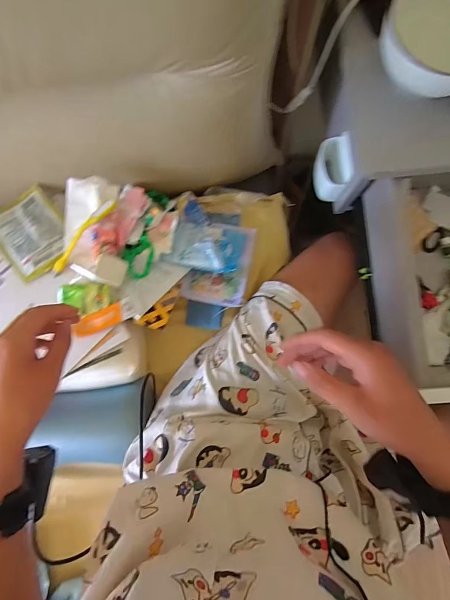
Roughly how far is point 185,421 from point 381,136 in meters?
0.52

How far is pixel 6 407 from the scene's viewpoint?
30.6cm

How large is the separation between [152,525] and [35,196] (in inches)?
21.49

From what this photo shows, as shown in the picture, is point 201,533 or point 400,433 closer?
point 400,433

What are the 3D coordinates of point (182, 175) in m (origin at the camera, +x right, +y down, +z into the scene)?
(-0.078, -0.231, 0.618)

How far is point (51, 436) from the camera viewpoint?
0.48m

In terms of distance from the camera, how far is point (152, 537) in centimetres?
32.0

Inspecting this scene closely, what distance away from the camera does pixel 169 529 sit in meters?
0.33

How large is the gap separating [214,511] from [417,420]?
22.5 cm

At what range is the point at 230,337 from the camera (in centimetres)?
54.3

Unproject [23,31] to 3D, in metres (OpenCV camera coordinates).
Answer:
(-0.207, -0.276, 0.341)

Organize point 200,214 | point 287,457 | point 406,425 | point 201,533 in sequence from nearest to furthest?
1. point 406,425
2. point 201,533
3. point 287,457
4. point 200,214

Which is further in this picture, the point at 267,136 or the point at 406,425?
the point at 267,136

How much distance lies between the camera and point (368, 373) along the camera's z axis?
0.949 feet

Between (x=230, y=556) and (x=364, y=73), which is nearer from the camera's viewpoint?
(x=230, y=556)

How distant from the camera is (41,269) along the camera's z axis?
0.55m

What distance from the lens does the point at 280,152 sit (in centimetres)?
71.8

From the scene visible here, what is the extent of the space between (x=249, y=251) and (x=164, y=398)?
295 mm

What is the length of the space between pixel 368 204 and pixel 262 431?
1.324 feet

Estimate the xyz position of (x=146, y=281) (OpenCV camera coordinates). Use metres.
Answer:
(-0.134, -0.032, 0.566)

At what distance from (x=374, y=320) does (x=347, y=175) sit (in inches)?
9.75

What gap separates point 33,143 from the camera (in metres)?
0.50

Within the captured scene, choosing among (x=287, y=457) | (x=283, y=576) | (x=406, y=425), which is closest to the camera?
(x=283, y=576)
